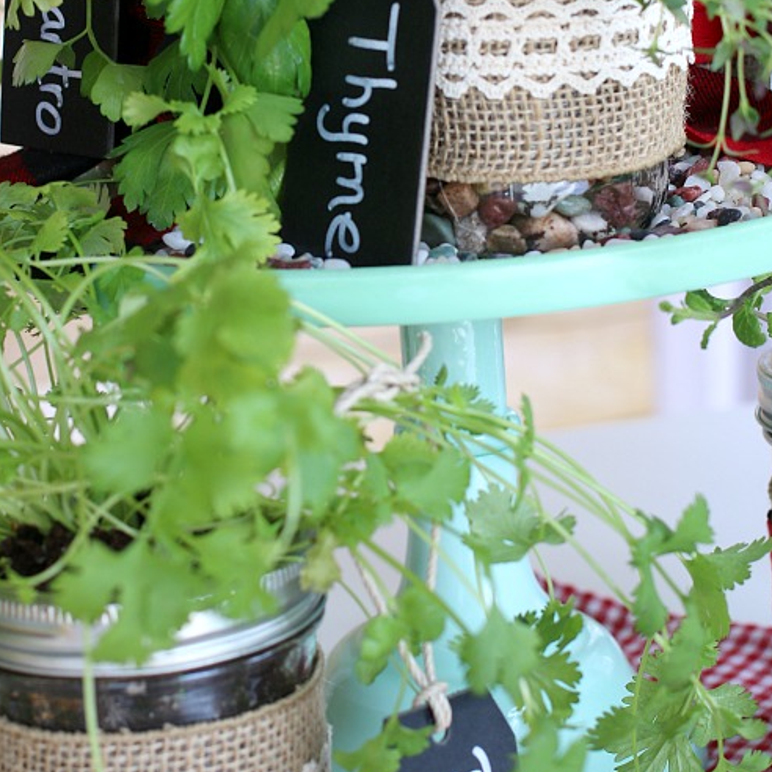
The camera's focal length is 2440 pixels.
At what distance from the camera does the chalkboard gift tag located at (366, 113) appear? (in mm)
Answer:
Somewhere near 646 mm.
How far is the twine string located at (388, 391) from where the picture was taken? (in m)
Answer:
Depth: 0.59 m.
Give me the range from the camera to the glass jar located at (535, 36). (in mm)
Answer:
It's 648 mm away.
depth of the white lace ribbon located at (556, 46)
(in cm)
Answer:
Close to 65 cm.
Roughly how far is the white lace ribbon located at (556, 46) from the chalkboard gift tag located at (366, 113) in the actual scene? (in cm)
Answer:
About 5 cm.
